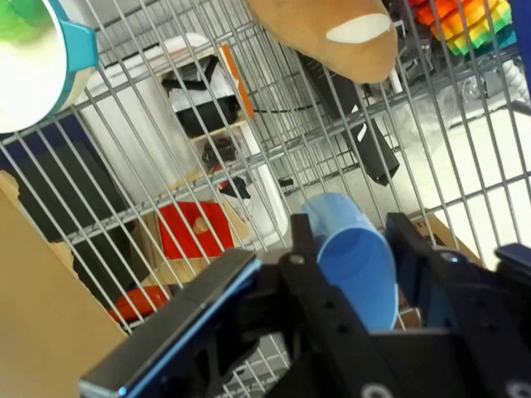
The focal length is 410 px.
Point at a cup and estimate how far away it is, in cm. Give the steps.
Position in the image: (355, 258)
Opposite edges: (308, 200), (397, 310)
Size in the image = sqrt((397 - 308)^2 + (310 - 200)^2) = 141 px
Real size ≈ 6.2 cm
Distance = focal length * real size / size in the image = 410 * 6.2 / 141 = 18.0 cm
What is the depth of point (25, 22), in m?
0.317
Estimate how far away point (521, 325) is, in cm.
11.9
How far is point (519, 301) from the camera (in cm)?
11.4
